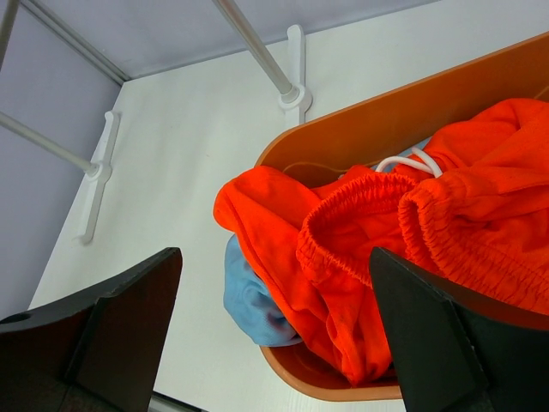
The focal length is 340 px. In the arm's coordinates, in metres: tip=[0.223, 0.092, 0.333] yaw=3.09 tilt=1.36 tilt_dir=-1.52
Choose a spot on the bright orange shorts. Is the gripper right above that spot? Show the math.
Bright orange shorts: at (428, 249)
Where the gripper would land: (361, 309)
Error right in the image: about 0.060 m
Error up in the image: about 0.031 m
Image right, in the arm's axes = (cos(yaw), sin(yaw)) = (cos(3.09), sin(3.09)) = (-0.999, 0.052)
Image up, in the arm's axes = (-sin(yaw), cos(yaw)) = (-0.052, -0.999)
Move = error right * image right + error up * image up = 0.060 * (-0.999, 0.052) + 0.031 * (-0.052, -0.999) = (-0.062, -0.028) m
Target = tip + move = (0.223, 0.092) + (-0.062, -0.028) = (0.161, 0.064) m
Length of the move = sqrt((-0.062)^2 + (-0.028)^2) = 0.068 m
Lined up (within 0.02 m)? 0.068 >= 0.02, so no
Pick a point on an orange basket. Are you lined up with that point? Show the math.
Orange basket: at (413, 93)
Where the gripper would land: (361, 309)
Error right in the image: about 0.077 m
Error up in the image: about 0.208 m
Image right, in the arm's axes = (cos(yaw), sin(yaw)) = (cos(3.09), sin(3.09)) = (-0.999, 0.052)
Image up, in the arm's axes = (-sin(yaw), cos(yaw)) = (-0.052, -0.999)
Move = error right * image right + error up * image up = 0.077 * (-0.999, 0.052) + 0.208 * (-0.052, -0.999) = (-0.088, -0.204) m
Target = tip + move = (0.223, 0.092) + (-0.088, -0.204) = (0.135, -0.112) m
Length of the move = sqrt((-0.088)^2 + (-0.204)^2) = 0.222 m
Lined up (within 0.02 m)? 0.222 >= 0.02, so no
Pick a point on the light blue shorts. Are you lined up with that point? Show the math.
Light blue shorts: at (254, 296)
Where the gripper would land: (361, 309)
Error right in the image: about -0.095 m
Error up in the image: about 0.018 m
Image right, in the arm's axes = (cos(yaw), sin(yaw)) = (cos(3.09), sin(3.09)) = (-0.999, 0.052)
Image up, in the arm's axes = (-sin(yaw), cos(yaw)) = (-0.052, -0.999)
Move = error right * image right + error up * image up = -0.095 * (-0.999, 0.052) + 0.018 * (-0.052, -0.999) = (0.094, -0.023) m
Target = tip + move = (0.223, 0.092) + (0.094, -0.023) = (0.317, 0.069) m
Length of the move = sqrt(0.094^2 + (-0.023)^2) = 0.097 m
Lined up (within 0.02 m)? 0.097 >= 0.02, so no
